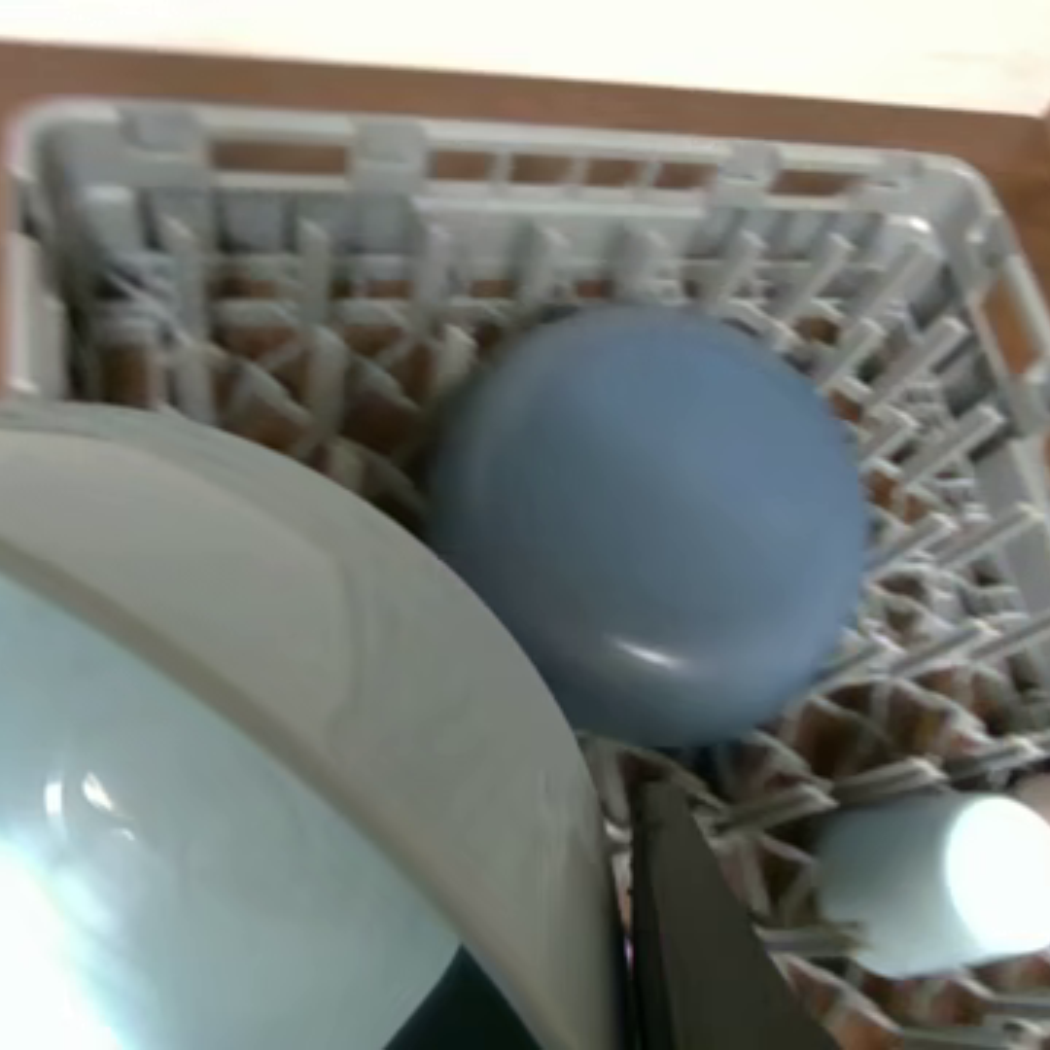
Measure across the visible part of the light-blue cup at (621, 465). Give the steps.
Physical size ≈ 18.6 cm
Opposite edges: (523, 342), (801, 691)
Apparent size = √((801 − 523)² + (691 − 342)²) = 446 px
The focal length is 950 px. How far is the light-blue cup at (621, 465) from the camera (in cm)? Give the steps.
Depth = focal length × physical size ÷ apparent size = 950 × 18.6 ÷ 446 = 39.6 cm
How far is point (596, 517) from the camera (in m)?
0.366
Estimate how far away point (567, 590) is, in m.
0.363
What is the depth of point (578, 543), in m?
0.364
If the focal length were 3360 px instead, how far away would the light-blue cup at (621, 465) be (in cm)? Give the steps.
Depth = focal length × physical size ÷ apparent size = 3360 × 18.6 ÷ 446 = 140.1 cm
